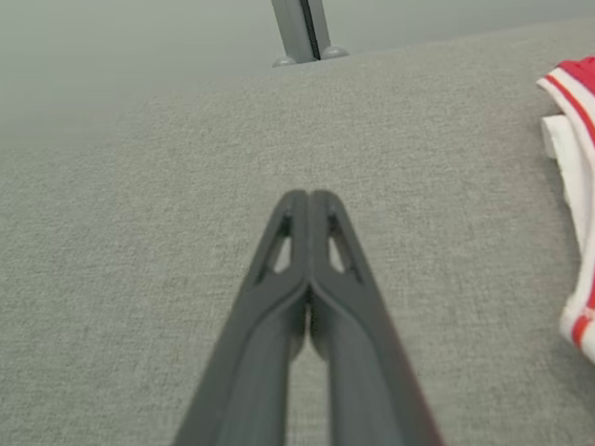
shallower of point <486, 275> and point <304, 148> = point <486, 275>
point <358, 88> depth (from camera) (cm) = 34.6
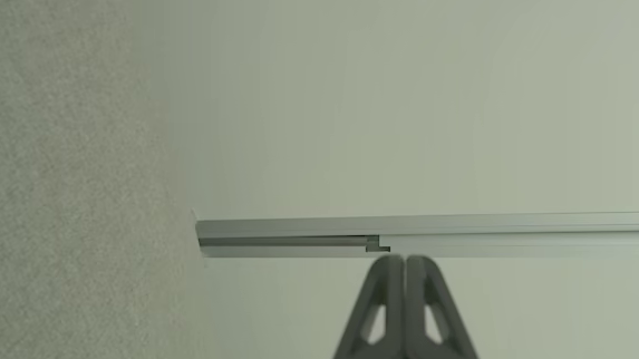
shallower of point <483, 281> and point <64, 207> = point <64, 207>
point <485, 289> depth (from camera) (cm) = 77.4
